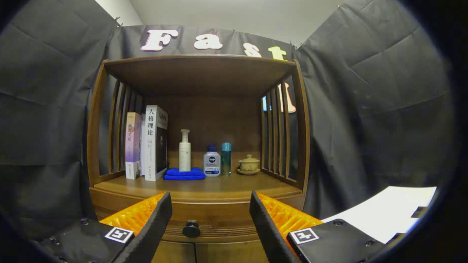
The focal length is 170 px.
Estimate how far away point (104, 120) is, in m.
0.811
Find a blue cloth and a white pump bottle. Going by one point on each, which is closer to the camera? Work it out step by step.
Blue cloth: at (172, 176), depth ~ 49.5 cm
White pump bottle: at (185, 145), depth ~ 58.0 cm
Comparison: 49.5 < 58.0
Closer: blue cloth
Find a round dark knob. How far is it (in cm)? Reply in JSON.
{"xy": [190, 231], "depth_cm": 26.5}
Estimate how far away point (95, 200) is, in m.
0.294
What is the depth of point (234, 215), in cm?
31.3
